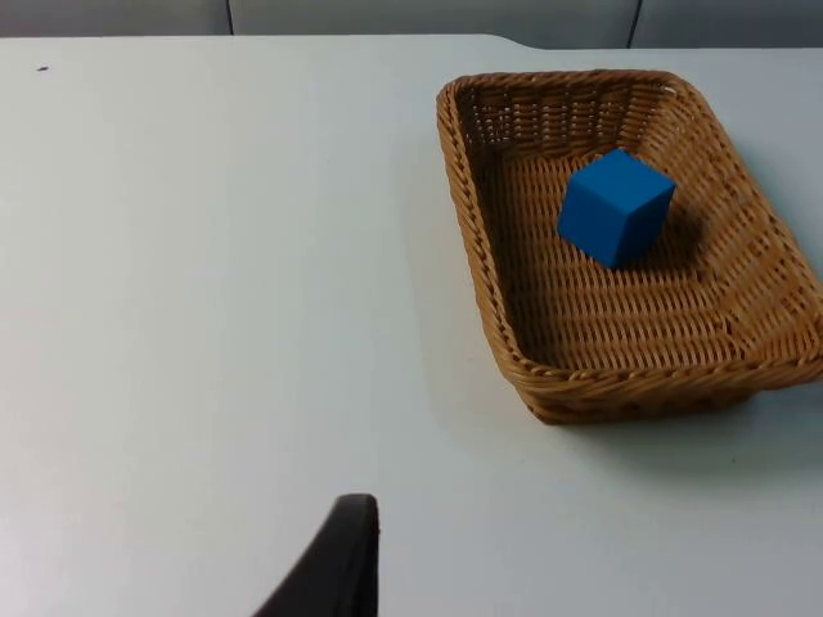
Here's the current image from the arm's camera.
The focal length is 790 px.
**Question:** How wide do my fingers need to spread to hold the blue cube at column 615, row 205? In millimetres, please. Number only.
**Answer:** 75

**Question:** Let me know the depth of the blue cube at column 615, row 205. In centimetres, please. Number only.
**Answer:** 51.3

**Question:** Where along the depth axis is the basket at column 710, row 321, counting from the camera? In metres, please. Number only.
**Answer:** 0.522

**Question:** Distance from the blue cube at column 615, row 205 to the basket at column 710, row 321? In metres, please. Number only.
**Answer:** 0.100

